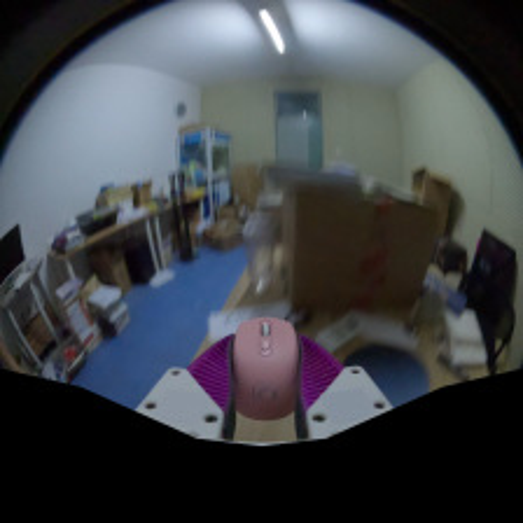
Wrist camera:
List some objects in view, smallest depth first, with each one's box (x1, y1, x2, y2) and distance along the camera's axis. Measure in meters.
blue round mat: [343, 346, 430, 406], 0.286 m
large cardboard box: [283, 184, 437, 313], 0.443 m
large cardboard box: [96, 184, 133, 208], 1.666 m
large cardboard box: [203, 219, 243, 250], 2.692 m
glass door: [276, 93, 322, 170], 2.942 m
large cardboard box: [231, 163, 264, 210], 3.085 m

